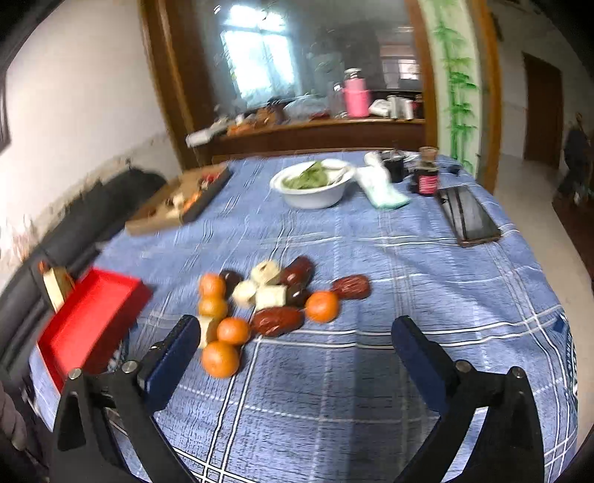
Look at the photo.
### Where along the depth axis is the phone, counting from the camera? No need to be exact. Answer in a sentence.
Looking through the camera, the phone is about 10 inches away.

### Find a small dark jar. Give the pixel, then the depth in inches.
<427, 180>, 14 inches

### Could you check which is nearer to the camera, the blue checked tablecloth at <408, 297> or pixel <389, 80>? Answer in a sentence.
Measured from the camera, the closer of the blue checked tablecloth at <408, 297> and pixel <389, 80> is the blue checked tablecloth at <408, 297>.

